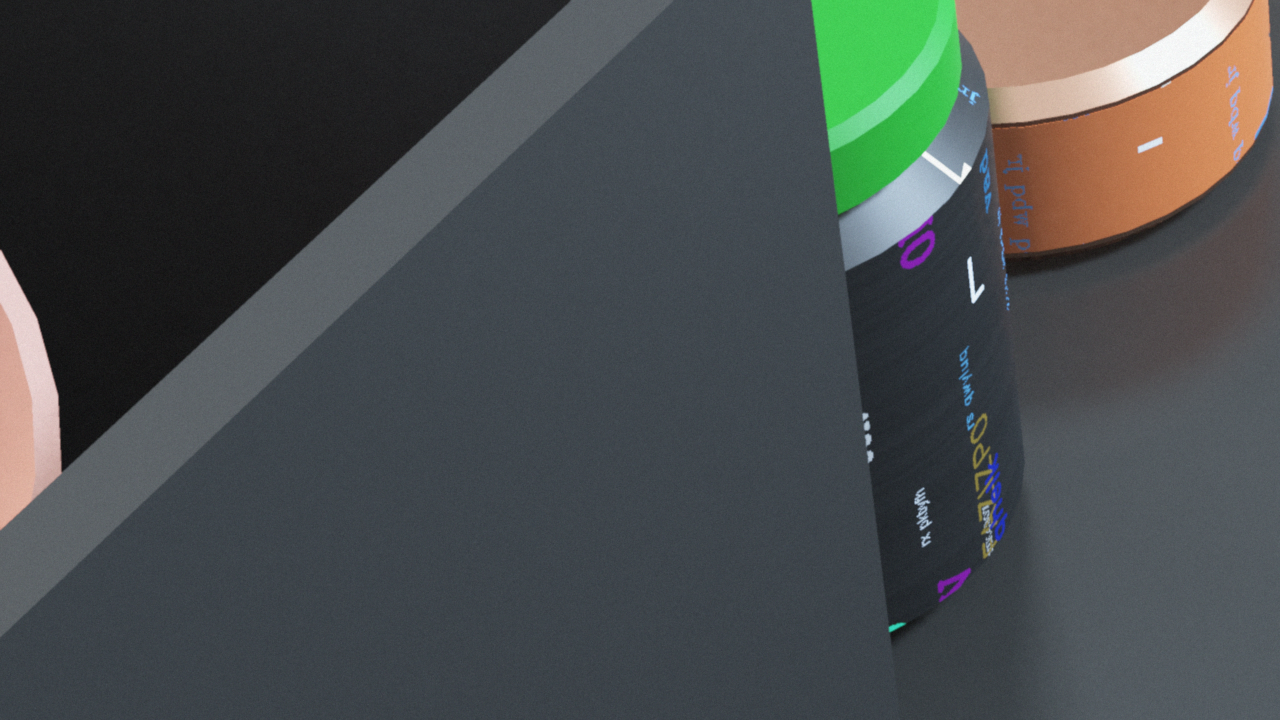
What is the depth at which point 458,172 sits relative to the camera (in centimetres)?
60.7

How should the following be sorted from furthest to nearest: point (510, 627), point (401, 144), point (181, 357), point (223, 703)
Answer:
point (181, 357)
point (401, 144)
point (510, 627)
point (223, 703)

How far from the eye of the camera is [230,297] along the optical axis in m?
0.75

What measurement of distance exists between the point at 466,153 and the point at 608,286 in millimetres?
33

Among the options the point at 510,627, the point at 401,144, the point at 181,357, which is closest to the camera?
the point at 510,627

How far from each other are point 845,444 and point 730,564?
1.06 inches

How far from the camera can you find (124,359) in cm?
77.1

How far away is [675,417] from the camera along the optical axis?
657 millimetres

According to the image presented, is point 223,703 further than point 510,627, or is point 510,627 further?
point 510,627

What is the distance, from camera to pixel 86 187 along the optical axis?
2.463 ft

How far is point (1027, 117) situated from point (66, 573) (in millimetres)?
301

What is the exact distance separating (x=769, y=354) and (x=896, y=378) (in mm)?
86

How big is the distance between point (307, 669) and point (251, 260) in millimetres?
142

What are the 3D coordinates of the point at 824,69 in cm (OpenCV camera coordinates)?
(2.6, -4.0, 74.1)

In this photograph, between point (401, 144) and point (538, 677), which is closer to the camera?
point (538, 677)

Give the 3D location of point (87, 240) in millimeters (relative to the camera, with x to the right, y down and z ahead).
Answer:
(-79, -17, 759)

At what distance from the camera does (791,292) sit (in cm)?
67.1

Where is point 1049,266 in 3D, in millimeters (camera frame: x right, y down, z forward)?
(66, -15, 852)

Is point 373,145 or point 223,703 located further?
point 373,145

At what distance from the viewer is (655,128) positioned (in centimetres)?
63.3

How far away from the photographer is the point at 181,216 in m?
0.74

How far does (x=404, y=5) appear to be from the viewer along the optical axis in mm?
684

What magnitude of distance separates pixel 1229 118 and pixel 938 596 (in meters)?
0.11
